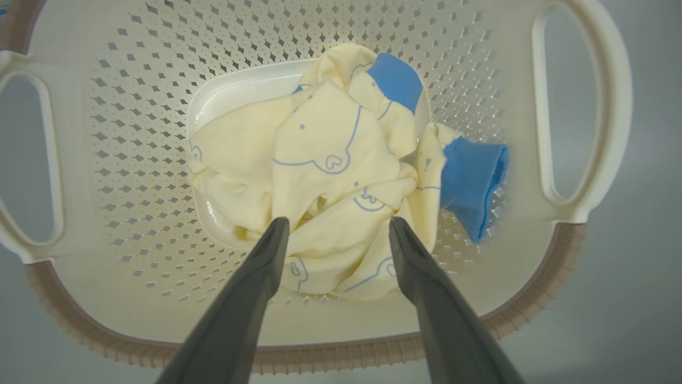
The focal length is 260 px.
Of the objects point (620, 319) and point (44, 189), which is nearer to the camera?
point (44, 189)

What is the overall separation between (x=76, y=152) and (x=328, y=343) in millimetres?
185

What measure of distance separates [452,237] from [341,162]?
0.096 meters

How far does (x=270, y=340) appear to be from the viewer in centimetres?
13.3

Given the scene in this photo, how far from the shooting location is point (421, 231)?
6.44 inches

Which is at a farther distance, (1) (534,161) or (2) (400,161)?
(2) (400,161)

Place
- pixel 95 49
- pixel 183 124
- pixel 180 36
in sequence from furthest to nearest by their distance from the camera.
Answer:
1. pixel 183 124
2. pixel 180 36
3. pixel 95 49

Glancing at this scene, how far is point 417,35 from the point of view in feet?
0.623

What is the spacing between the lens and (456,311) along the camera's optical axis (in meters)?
0.065

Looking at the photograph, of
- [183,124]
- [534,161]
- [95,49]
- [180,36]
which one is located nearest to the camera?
[534,161]

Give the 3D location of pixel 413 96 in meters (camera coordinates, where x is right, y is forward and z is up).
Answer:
(0.059, 0.207, 0.071)

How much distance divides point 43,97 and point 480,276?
0.264 metres

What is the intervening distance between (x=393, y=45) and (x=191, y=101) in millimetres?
182

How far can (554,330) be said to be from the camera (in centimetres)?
26.5

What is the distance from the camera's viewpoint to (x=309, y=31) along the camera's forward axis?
8.24 inches

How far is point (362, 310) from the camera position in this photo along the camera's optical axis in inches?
5.69

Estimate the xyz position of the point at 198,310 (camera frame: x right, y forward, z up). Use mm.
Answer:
(-85, 160, -76)

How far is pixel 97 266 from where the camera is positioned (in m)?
0.151

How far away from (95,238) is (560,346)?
1.382ft

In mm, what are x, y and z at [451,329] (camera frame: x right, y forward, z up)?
(27, 63, -35)

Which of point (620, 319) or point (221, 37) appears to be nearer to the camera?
point (221, 37)

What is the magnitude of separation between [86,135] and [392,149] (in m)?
0.197

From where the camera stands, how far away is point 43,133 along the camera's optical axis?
0.140 meters
